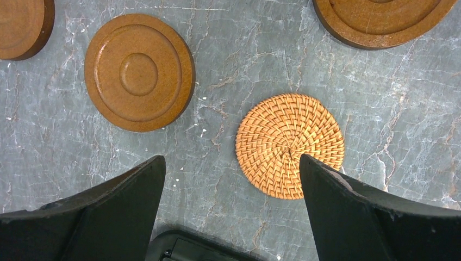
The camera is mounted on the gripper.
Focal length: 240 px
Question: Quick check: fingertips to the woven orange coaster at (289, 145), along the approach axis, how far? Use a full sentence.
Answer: The fingertips would draw level with the woven orange coaster after a forward move of 4.6 cm.

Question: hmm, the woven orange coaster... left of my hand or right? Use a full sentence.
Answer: The woven orange coaster lies to the gripper's right.

